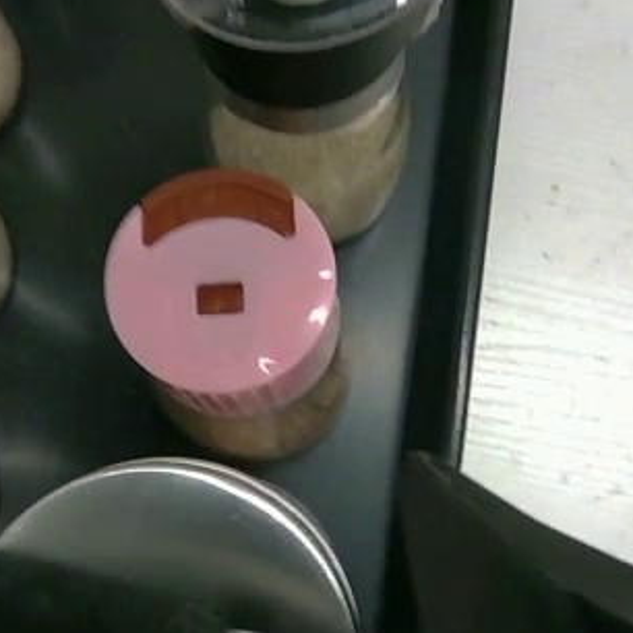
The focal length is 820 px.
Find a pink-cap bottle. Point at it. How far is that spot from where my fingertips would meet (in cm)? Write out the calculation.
Where the fingertips would meet: pixel (195, 477), depth ≈ 14.9 cm
Pink-cap bottle: pixel (222, 276), depth ≈ 16.0 cm
Ahead = object depth - fingertip depth = 16.0 - 14.9 = 1.1 cm
Right of the fingertips ≈ 0.5 cm
Down from the fingertips ≈ -3.8 cm
Straight-line distance = √(ahead² + right² + down²) = √(1.1² + 0.5² + (-3.8)²) = 4.0 cm
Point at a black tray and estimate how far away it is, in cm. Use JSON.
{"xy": [110, 121], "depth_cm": 28.5}
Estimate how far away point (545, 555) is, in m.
0.095
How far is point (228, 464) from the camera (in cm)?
26.1
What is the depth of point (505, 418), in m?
0.256
